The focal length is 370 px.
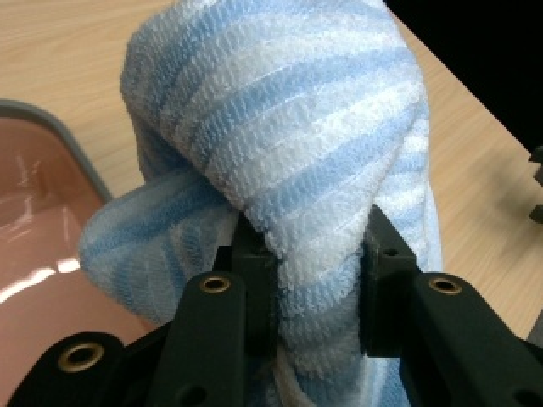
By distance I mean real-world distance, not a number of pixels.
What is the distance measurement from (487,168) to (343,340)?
0.487 meters

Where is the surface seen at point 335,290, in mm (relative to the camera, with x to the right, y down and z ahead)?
(14, 19, 82)

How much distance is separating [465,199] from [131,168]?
0.375m

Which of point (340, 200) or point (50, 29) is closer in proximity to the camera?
point (340, 200)

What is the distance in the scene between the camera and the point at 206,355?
2.12 inches

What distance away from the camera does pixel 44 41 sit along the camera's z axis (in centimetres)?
33.8

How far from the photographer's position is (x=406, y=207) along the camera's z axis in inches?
4.40

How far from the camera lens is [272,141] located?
0.268 ft

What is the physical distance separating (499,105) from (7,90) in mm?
766

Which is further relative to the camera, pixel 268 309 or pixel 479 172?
pixel 479 172

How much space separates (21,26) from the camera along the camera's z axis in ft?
1.106

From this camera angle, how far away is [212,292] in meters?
0.069

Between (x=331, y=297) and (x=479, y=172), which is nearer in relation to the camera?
(x=331, y=297)

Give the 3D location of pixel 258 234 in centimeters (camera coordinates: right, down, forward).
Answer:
(-0.3, 0.7, 8.6)

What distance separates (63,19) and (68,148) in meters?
0.213

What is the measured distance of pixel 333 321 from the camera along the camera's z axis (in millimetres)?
83

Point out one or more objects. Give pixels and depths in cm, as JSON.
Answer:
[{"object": "towel", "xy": [289, 144], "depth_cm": 8.2}]

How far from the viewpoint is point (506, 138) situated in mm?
532
